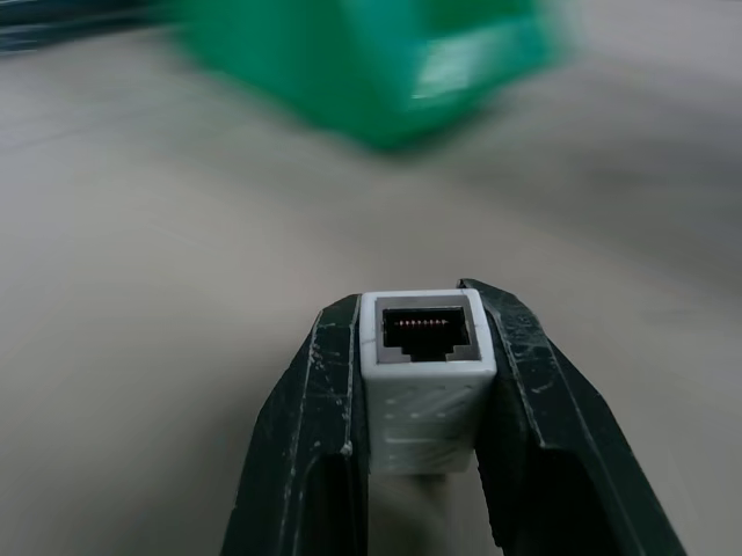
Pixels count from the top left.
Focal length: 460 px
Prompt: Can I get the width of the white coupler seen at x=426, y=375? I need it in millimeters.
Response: 19 mm.

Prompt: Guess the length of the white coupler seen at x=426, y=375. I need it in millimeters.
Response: 33 mm.

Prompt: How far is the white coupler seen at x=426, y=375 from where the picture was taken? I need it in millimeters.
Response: 67 mm.

